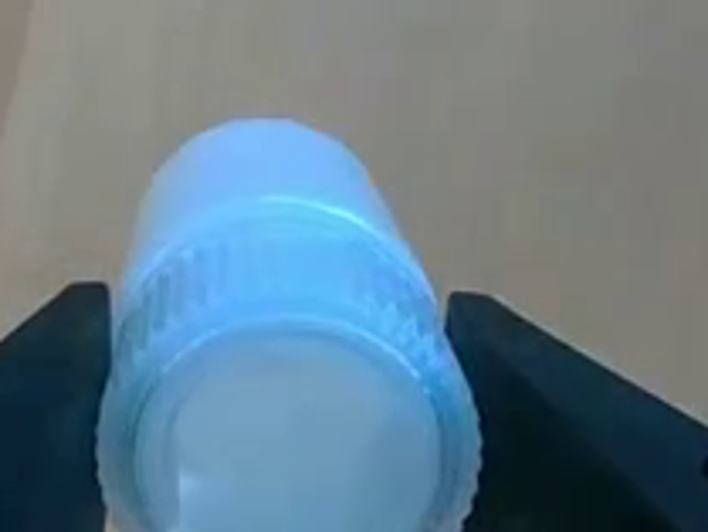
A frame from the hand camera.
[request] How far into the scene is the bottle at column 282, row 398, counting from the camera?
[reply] 3 inches.
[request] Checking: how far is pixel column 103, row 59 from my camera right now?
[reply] 8 inches.
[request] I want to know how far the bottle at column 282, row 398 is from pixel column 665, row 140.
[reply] 6 inches.
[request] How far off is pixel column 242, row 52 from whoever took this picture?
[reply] 8 inches.
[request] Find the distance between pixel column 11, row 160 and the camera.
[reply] 8 inches.
